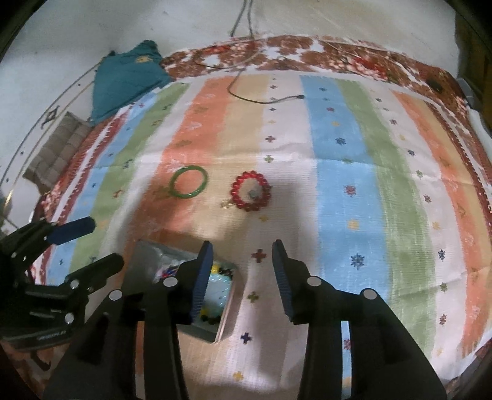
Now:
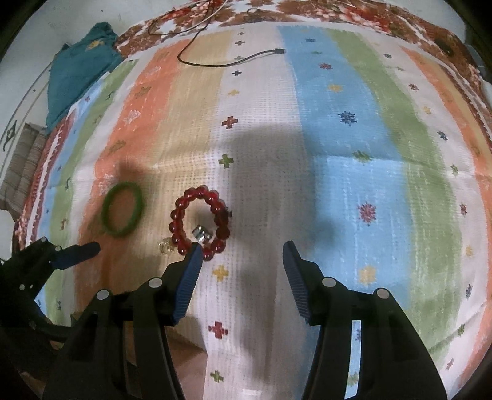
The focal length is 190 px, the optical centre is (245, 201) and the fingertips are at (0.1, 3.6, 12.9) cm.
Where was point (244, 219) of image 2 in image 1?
[279, 189]
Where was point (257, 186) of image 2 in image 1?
[287, 172]
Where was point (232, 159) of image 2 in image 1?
[272, 158]
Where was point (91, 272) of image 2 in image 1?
[151, 223]
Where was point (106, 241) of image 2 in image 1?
[171, 201]
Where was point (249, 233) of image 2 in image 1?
[282, 197]
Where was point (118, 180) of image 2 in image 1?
[185, 164]
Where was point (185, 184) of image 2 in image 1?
[241, 170]
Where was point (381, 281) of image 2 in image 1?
[363, 230]
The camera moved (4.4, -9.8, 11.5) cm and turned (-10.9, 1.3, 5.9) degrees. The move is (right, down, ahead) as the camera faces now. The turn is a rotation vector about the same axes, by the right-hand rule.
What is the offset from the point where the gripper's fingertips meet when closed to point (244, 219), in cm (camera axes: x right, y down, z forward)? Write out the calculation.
Match in image 1: (279, 189)
Lens distortion: small
Corrected for the turn = (279, 189) rotated by (10.9, -1.3, -5.9) degrees = (272, 149)
Shift in y = 149 - 219 = -70 px
Pixels from centre = 149 - 201 = -52 px
Depth = (focal length * move down - pixels from centre * move ahead) / shift = (190 * (-9.8) - (-52) * 11.5) / (-70) = (-1862 - (-598)) / (-70) = -1264 / (-70) = 18.1 cm
Right of the camera = (x - centre x) * depth / focal length = (244 - 245) * 18.1 / 190 = -0.1 cm
Down from the camera = (y - centre y) * depth / focal length = (219 - 201) * 18.1 / 190 = 1.7 cm
From the fingertips = (right, down, depth) - fingertips = (-0.1, 1.7, 18.1) - (0.1, 3.6, 12.9) = (-0.2, -1.9, 5.2) cm
Between the fingers? no
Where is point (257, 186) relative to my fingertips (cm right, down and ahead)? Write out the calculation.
Match in image 1: (287, 172)
Lens distortion: small
Corrected for the turn = (287, 172) rotated by (10.9, -1.3, -5.9) degrees = (279, 129)
Shift in y = 129 - 186 = -57 px
Pixels from centre = 129 - 201 = -72 px
Depth = (focal length * move down - pixels from centre * move ahead) / shift = (190 * (-9.8) - (-72) * 11.5) / (-57) = (-1862 - (-828)) / (-57) = -1034 / (-57) = 18.1 cm
Right of the camera = (x - centre x) * depth / focal length = (257 - 245) * 18.1 / 190 = 1.1 cm
Down from the camera = (y - centre y) * depth / focal length = (186 - 201) * 18.1 / 190 = -1.4 cm
From the fingertips = (right, down, depth) - fingertips = (1.1, -1.4, 18.1) - (0.1, 3.6, 12.9) = (1.0, -5.0, 5.2) cm
Between the fingers? no
